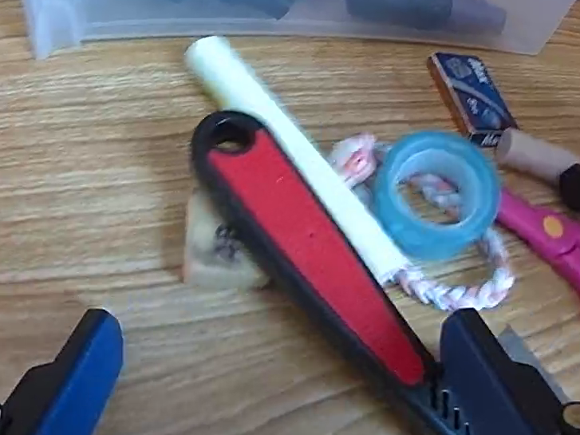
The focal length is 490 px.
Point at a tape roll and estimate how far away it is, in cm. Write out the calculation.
Position in the image: (447, 156)
Endpoints: (390, 149), (478, 237)
Apparent size = sqrt((478 - 390)**2 + (237 - 149)**2) = 124 px
Actual size ~ 3.9 cm
Depth = focal length * actual size / apparent size = 490 * 3.9 / 124 = 15.4 cm
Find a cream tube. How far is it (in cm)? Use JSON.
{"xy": [230, 81], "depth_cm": 16.2}
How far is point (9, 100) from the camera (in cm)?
16.1
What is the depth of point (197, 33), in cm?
19.3
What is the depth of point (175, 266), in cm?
13.7
